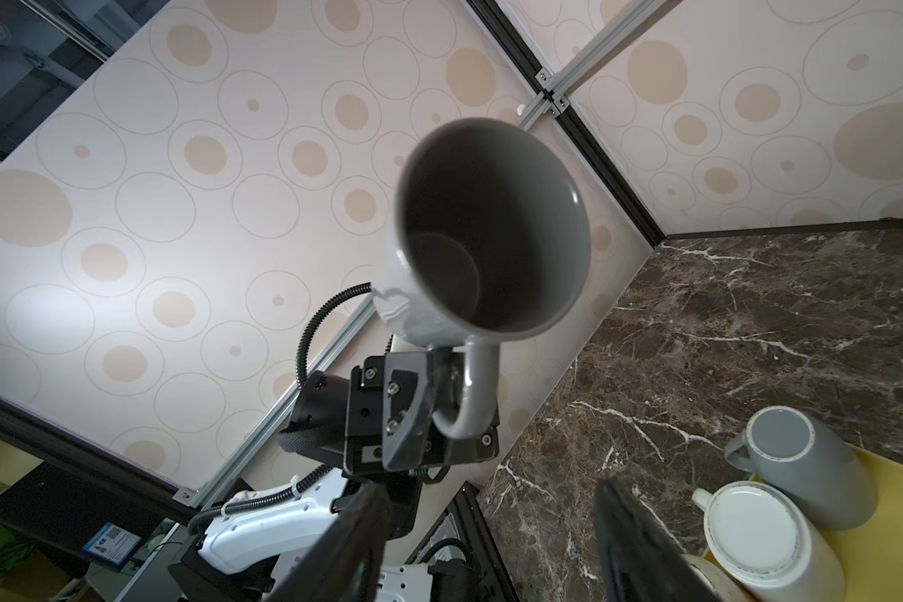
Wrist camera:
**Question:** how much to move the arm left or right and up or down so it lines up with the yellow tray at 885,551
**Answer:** You'd go 34.4cm to the right and 22.8cm down.

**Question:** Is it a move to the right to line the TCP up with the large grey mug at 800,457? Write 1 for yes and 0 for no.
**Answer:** 1

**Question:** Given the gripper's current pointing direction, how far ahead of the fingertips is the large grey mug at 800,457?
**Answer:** Close to 14.3cm.

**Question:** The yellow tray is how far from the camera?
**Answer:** Approximately 29.8cm.

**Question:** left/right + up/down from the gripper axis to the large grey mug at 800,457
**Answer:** You'd move 26.9cm to the right and 15.9cm down.

